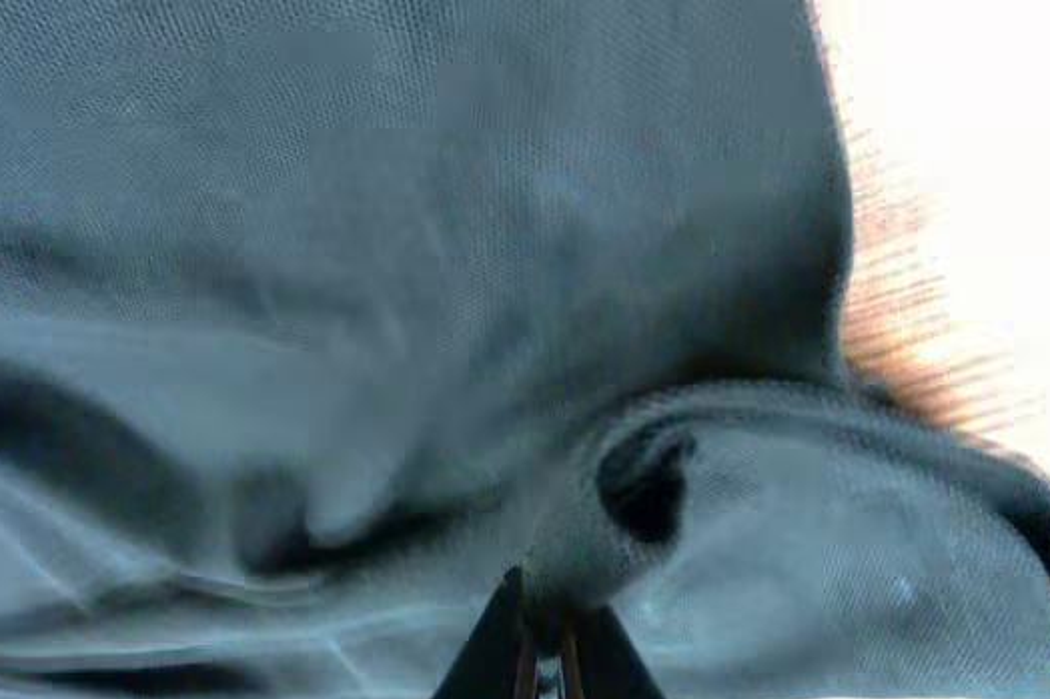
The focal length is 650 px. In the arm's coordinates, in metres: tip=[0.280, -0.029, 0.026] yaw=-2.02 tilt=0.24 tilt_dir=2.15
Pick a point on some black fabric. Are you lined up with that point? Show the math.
Black fabric: at (726, 501)
Where the gripper would land: (579, 456)
Offset right in the image ≈ 0.028 m
Offset up in the image ≈ -0.007 m
Image right, in the arm's axes = (cos(yaw), sin(yaw)) = (cos(-2.02), sin(-2.02)) = (-0.434, -0.901)
Image up, in the arm's axes = (-sin(yaw), cos(yaw)) = (0.901, -0.434)
Move = offset right * image right + offset up * image up = 0.028 * (-0.434, -0.901) + (-0.007) * (0.901, -0.434) = (-0.018, -0.022) m
New position = tip + move = (0.280, -0.029) + (-0.018, -0.022) = (0.262, -0.051) m
Length of the move = sqrt((-0.018)^2 + (-0.022)^2) = 0.028 m
Lined up (within 0.02 m)? 0.028 >= 0.02, so no
